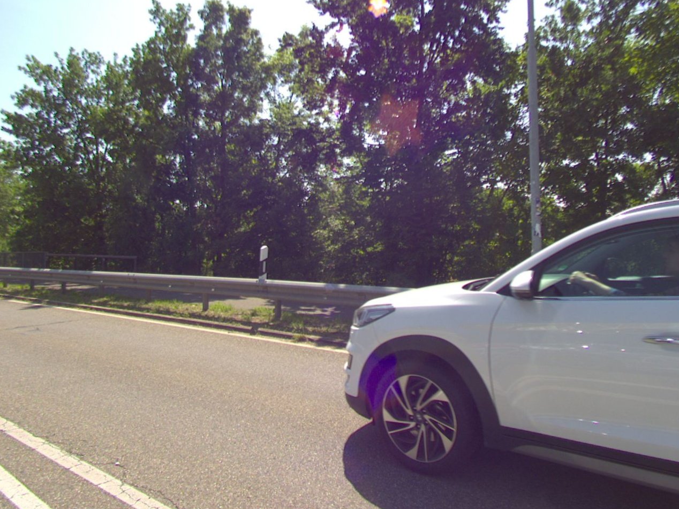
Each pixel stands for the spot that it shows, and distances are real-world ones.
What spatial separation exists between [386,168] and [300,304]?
6.05m

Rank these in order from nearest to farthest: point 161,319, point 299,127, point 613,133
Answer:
point 161,319, point 613,133, point 299,127

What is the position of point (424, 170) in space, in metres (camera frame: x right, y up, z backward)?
(2.03, 1.97, -12.82)

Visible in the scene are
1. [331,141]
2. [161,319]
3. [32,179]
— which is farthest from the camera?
[32,179]

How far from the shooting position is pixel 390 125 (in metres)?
12.7

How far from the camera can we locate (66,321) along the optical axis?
10.6m

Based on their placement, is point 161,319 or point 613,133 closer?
point 161,319

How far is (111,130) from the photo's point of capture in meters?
19.5

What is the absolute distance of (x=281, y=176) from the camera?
17136mm

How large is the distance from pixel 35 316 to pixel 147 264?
974 centimetres

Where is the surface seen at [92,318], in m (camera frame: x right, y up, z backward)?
(-5.14, -1.28, -11.07)

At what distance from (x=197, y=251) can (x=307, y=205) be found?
5241 millimetres

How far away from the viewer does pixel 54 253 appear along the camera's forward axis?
2702cm

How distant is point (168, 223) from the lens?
19.5 meters

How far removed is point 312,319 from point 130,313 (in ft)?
12.2

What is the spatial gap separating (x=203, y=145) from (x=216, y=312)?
9545 mm

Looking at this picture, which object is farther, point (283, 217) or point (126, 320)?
point (283, 217)

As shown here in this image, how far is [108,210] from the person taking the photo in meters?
23.0

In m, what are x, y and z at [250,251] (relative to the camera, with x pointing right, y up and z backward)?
(-2.83, 0.11, -16.88)

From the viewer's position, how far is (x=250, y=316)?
11.0 metres

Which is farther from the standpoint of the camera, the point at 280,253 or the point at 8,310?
the point at 280,253

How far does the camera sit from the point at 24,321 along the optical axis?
10.7m

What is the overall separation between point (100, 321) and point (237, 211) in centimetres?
675
